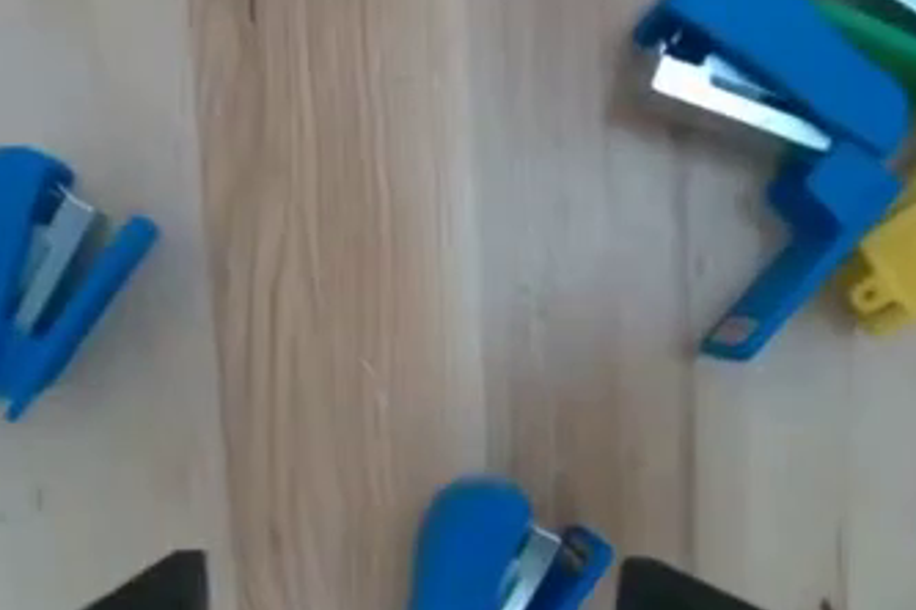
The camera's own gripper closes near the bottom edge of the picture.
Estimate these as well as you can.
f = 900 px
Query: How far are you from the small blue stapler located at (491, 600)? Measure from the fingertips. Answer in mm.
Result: 37 mm
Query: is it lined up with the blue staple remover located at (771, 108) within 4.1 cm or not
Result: No
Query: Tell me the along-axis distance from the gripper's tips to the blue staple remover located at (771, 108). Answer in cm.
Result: 4.1 cm
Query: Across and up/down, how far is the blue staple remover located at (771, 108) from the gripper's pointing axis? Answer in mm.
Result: 53 mm to the right, 55 mm up
